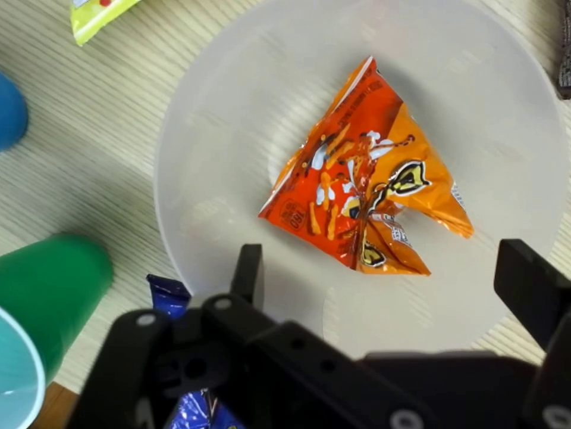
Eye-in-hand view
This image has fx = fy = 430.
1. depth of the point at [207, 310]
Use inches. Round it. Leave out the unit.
4
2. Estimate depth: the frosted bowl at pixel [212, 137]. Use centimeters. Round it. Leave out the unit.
24
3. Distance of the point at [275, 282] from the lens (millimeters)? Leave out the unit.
295
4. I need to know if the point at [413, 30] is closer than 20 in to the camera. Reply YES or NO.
YES
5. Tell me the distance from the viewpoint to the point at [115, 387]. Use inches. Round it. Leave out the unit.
3
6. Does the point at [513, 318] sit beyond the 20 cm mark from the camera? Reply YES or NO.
YES
